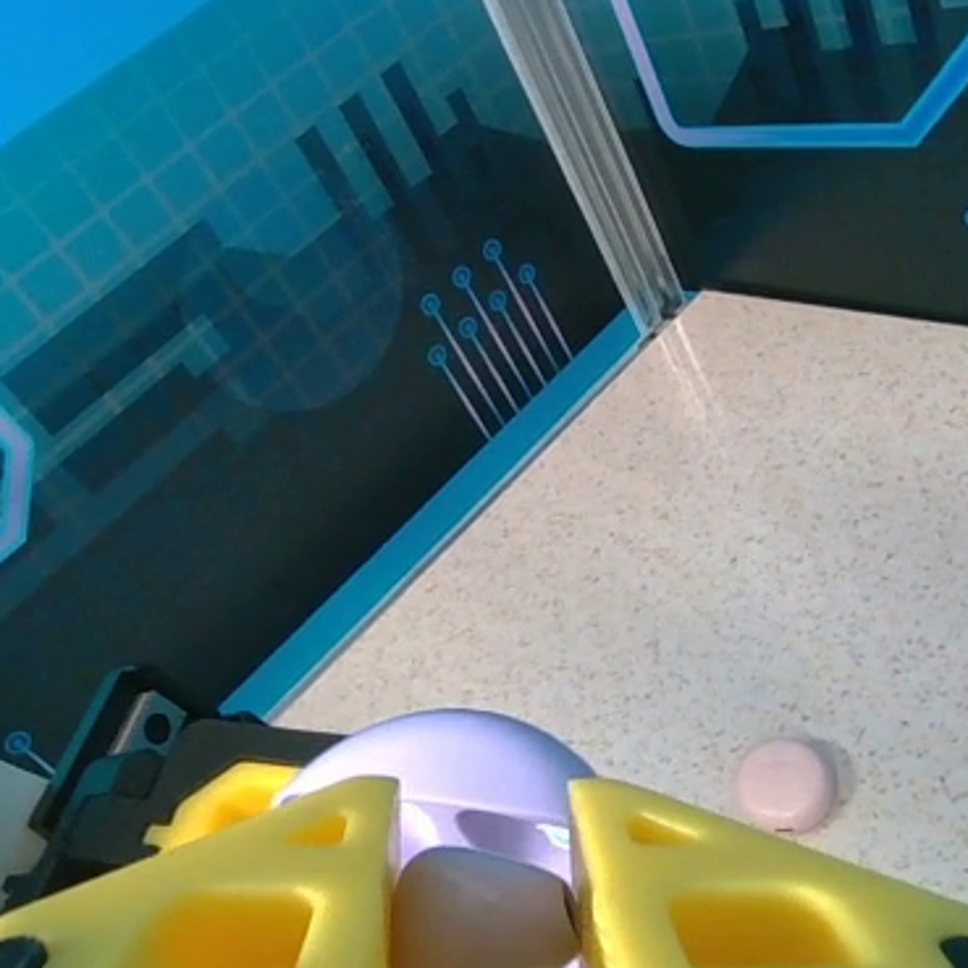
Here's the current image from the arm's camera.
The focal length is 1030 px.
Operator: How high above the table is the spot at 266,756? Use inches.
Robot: 14.7 inches.
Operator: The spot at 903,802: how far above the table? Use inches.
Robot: 0.0 inches.
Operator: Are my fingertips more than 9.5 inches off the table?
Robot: Yes.
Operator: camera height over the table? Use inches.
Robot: 18.9 inches.
